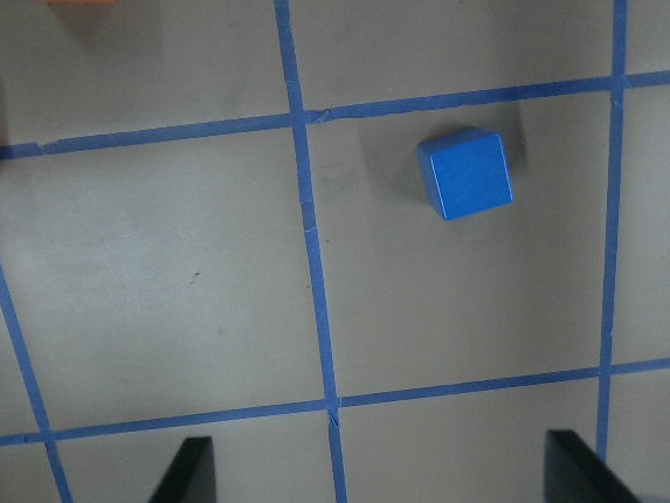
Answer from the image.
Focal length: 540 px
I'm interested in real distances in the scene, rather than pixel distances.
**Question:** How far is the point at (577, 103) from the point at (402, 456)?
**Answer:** 328 mm

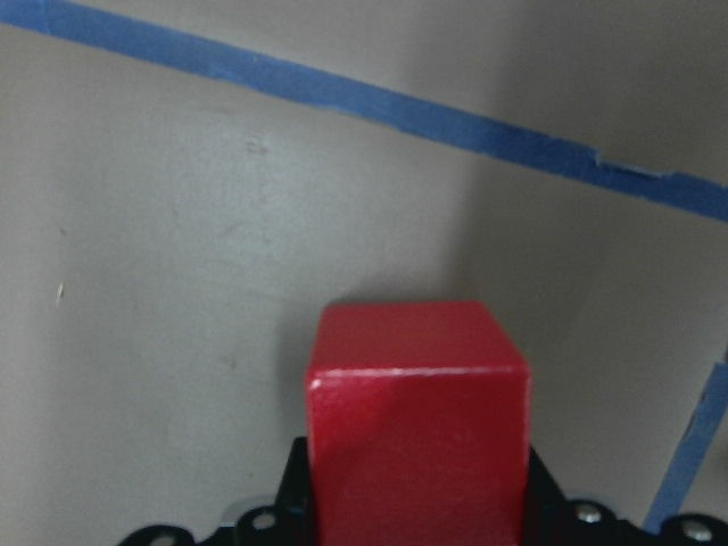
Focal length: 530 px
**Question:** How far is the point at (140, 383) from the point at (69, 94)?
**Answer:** 89 mm

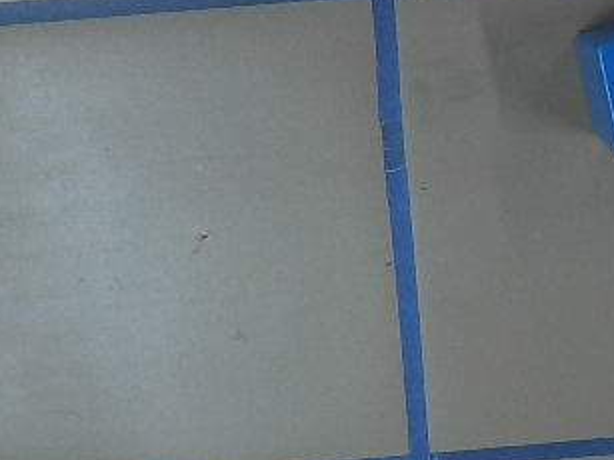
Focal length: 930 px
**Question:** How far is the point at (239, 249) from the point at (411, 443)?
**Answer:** 133 mm

